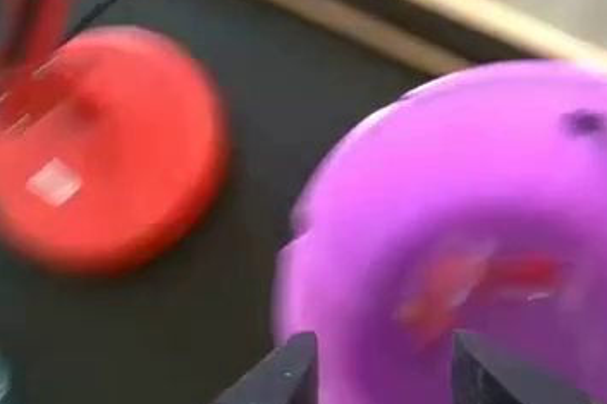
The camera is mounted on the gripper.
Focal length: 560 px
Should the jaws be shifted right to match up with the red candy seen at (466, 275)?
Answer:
Yes.
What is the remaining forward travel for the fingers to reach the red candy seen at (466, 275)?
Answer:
The red candy seen at (466, 275) is 18.9 cm ahead.
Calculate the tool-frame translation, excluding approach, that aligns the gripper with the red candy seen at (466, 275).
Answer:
Aligning the claw with the red candy seen at (466, 275) in the end effector's frame takes 5.9 cm right and 6.0 cm down.
